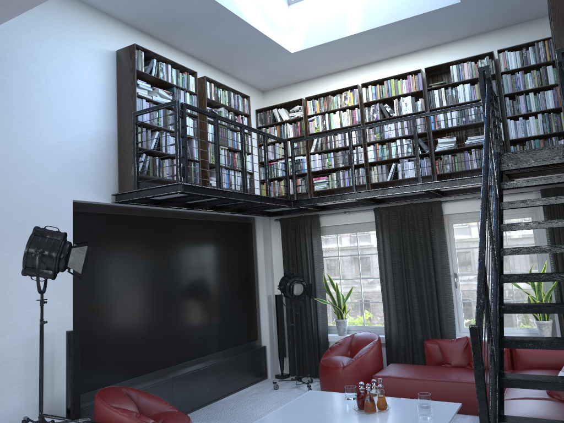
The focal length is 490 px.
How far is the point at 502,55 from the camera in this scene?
19.8ft

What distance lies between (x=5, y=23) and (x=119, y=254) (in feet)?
8.09

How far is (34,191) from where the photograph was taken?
4.39 metres

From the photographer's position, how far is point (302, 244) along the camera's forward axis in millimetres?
7407

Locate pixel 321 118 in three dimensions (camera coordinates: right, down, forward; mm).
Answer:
(593, -1095, 7242)

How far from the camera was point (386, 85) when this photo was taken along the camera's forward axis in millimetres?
6772

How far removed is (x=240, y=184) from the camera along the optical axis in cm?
676

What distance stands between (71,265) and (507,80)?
5295mm

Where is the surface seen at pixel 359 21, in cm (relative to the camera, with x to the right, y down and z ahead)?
(98, -217, 621)

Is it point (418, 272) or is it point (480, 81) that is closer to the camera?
point (480, 81)

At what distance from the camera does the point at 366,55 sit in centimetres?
693

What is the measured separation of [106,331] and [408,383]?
10.9 feet

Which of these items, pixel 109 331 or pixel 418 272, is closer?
pixel 109 331

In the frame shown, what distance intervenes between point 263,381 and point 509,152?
481 cm

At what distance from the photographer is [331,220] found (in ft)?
24.0

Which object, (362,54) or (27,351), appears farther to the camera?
(362,54)

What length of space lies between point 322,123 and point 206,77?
1870 mm

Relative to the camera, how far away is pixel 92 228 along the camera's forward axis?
5.01 metres

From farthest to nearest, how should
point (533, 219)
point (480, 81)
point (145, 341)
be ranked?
point (533, 219)
point (145, 341)
point (480, 81)

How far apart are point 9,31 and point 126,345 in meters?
3.28

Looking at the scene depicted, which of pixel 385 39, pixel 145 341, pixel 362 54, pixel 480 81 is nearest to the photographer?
pixel 480 81

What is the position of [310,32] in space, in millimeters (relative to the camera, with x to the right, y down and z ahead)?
(389, -2140, 6563)

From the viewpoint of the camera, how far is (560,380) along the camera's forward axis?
8.35 ft
